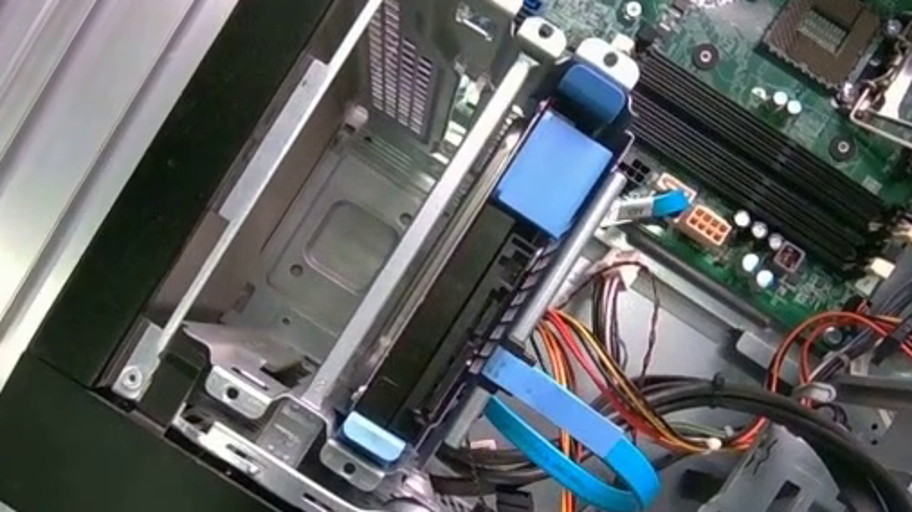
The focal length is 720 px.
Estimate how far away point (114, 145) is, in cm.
34.4
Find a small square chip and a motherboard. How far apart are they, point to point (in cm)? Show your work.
Small square chip: pixel (822, 31), depth: about 32.3 cm
Motherboard: pixel (777, 35), depth: about 32.2 cm
Offset in the image plane: about 2.1 cm
Depth offset = 32.3 - 32.2 = 0.1 cm
Total distance = sqrt(offset in the image plane^2 + depth offset^2) = sqrt(2.1^2 + 0.1^2) = 2.1 cm
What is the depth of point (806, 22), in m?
0.32
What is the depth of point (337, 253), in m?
0.34
